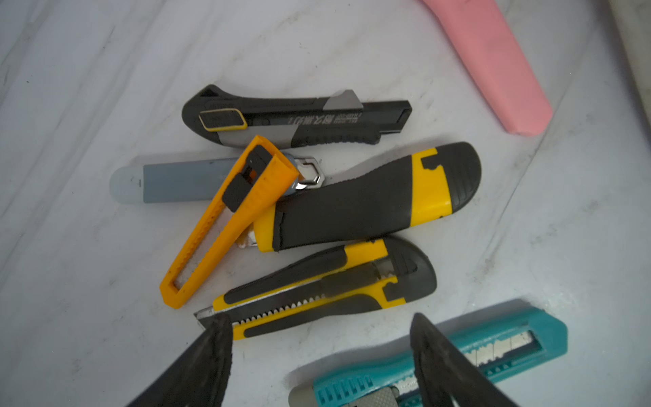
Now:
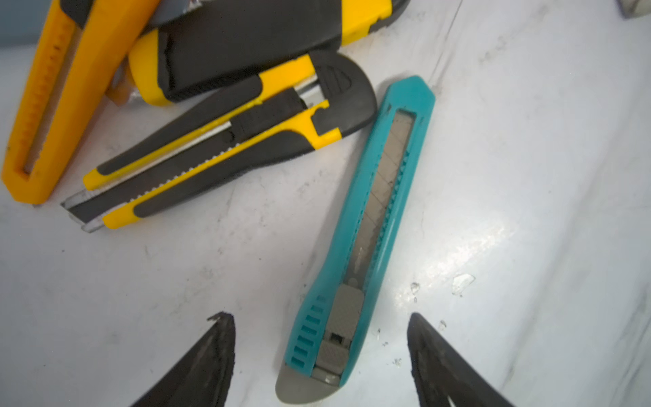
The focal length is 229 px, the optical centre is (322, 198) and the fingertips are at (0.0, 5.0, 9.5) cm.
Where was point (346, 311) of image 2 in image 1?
out of view
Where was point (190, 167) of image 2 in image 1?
[287, 306]
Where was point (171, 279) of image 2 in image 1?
[259, 382]
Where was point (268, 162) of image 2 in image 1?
[345, 313]
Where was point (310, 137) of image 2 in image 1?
[380, 301]
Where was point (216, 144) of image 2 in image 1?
[309, 294]
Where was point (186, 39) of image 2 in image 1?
[295, 217]
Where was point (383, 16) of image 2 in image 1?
[444, 214]
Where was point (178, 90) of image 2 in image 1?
[284, 247]
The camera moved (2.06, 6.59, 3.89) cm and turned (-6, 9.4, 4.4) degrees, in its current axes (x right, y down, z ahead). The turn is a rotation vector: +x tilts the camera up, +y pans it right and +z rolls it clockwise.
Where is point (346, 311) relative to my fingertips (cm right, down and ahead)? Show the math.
Same point in image 1: out of view, so can't triangulate
Estimated depth ≈ 10.6 cm
Right of the camera ≈ 1.1 cm
Down from the camera ≈ 4.9 cm
From the fingertips = (right, down, depth) − fingertips = (1.1, 4.9, 10.6) − (0.0, 5.0, 9.5) = (1.1, -0.1, 1.1) cm
Between the fingers? maybe
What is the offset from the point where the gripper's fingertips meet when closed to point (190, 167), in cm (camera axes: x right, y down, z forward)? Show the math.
Same point in image 1: (287, 306)
Lens distortion: small, but non-square pixels can throw off triangulation
Estimated depth ≈ 10.7 cm
Right of the camera = (x − centre x) × depth ÷ focal length = (190 − 322) × 10.7 ÷ 229 = -6.2 cm
Down from the camera = (y − centre y) × depth ÷ focal length = (167 − 198) × 10.7 ÷ 229 = -1.4 cm
From the fingertips = (right, down, depth) − fingertips = (-6.2, -1.4, 10.7) − (0.0, 5.0, 9.5) = (-6.2, -6.4, 1.2) cm
Between the fingers? no
